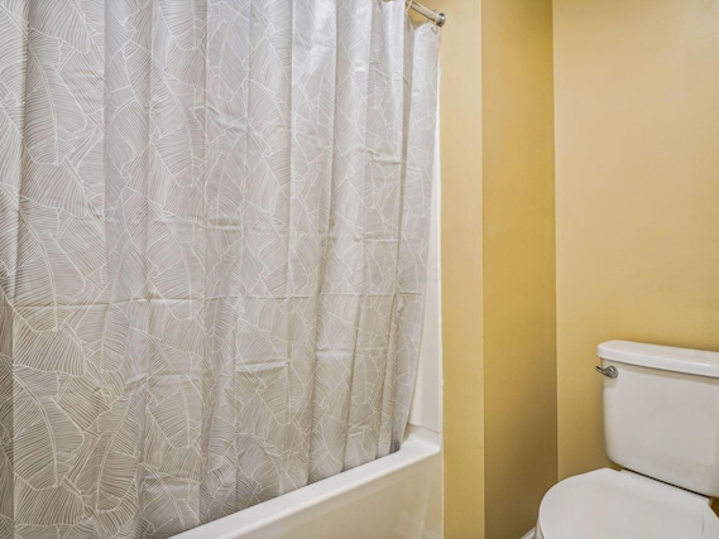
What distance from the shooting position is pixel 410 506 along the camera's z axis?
4.58 feet

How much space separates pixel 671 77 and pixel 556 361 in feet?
3.55

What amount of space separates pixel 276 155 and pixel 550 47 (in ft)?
4.24

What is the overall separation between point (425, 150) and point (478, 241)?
35cm

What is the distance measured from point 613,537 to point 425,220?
3.25ft

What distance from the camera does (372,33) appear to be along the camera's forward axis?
51.7 inches

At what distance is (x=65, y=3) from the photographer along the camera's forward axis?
786 millimetres

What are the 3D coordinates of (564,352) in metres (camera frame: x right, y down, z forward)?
(0.81, 0.33, 1.74)

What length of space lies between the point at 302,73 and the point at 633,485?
149cm

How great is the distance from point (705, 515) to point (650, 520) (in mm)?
150

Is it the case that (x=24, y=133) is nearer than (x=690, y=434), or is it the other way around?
(x=24, y=133)

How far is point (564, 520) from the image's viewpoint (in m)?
1.11

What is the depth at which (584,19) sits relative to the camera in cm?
168

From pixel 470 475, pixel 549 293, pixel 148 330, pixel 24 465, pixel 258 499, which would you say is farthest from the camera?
pixel 549 293

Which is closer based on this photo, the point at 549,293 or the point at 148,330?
the point at 148,330

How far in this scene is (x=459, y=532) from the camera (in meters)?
1.45

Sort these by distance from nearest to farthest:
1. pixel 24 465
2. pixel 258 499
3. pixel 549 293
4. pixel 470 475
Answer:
pixel 24 465
pixel 258 499
pixel 470 475
pixel 549 293

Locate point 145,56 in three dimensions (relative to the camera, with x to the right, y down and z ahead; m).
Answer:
(-0.44, -0.44, 0.91)

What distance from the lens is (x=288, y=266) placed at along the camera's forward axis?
3.75 feet

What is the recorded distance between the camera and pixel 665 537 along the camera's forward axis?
3.37ft

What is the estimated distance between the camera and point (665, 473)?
4.25ft

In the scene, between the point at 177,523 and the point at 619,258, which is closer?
the point at 177,523

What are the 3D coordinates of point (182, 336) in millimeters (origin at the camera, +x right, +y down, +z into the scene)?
(-385, 146, 966)
